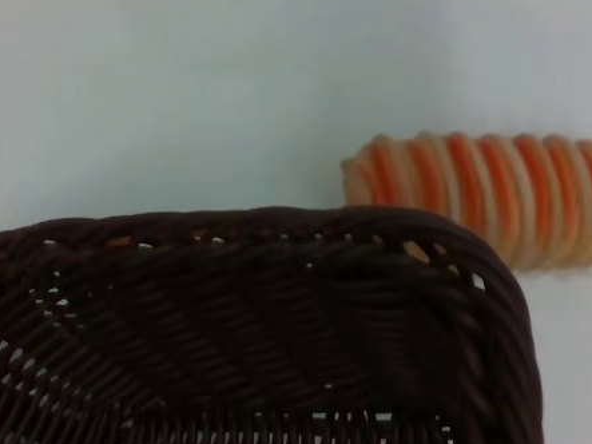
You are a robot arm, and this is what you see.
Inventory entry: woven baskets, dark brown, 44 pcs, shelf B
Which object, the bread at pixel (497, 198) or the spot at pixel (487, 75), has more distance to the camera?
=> Checking the bread at pixel (497, 198) against the spot at pixel (487, 75), the farther from the camera turns out to be the spot at pixel (487, 75).
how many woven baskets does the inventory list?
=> The inventory lists 44 pcs.
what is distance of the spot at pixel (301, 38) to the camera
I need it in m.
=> The spot at pixel (301, 38) appears at a camera distance of 0.394 m.
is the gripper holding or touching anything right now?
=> No gripper fingers are visible in the photo, so I can't see it holding or touching anything.
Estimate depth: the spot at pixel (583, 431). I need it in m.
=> The camera sees the spot at pixel (583, 431) at a depth of 0.358 m.
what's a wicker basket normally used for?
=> Holding and carrying items
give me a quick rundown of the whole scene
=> A dark brown woven basket fills the lower part of the view, with its rim running across the middle. Behind it on the right is a ridged, roll-shaped item with orange and cream stripes, cut off by the photo's edge. Both are against a plain, pale surface, and the image is a bit blurry.
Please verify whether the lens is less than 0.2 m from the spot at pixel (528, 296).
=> No.
